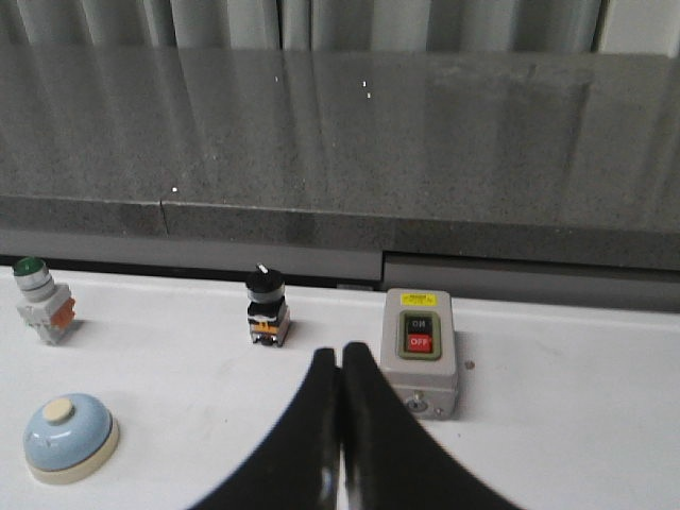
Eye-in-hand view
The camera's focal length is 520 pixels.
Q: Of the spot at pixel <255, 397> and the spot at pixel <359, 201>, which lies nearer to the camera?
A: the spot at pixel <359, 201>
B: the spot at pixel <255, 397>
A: B
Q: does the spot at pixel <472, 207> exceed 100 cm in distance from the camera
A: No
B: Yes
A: A
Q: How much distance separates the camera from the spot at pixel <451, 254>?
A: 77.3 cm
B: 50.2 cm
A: B
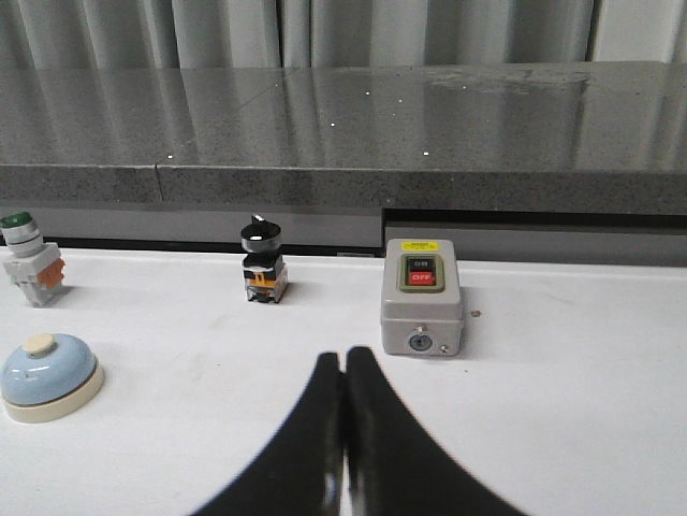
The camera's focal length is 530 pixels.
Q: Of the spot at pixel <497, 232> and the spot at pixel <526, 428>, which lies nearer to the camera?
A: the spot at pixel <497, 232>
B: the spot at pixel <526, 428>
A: B
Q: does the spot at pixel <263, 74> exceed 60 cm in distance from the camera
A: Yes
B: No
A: A
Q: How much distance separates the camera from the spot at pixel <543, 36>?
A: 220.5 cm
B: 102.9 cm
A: B
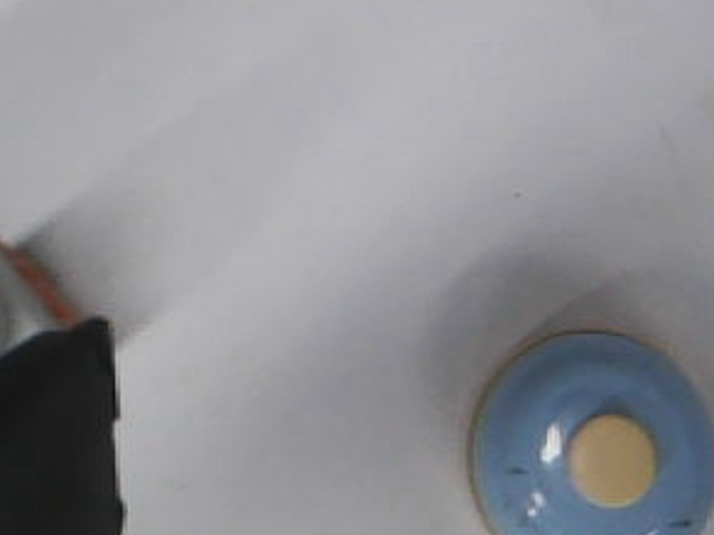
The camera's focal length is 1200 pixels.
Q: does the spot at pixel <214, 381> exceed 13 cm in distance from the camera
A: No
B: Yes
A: B
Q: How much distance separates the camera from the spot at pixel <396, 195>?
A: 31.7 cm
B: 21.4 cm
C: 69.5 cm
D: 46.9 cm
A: A
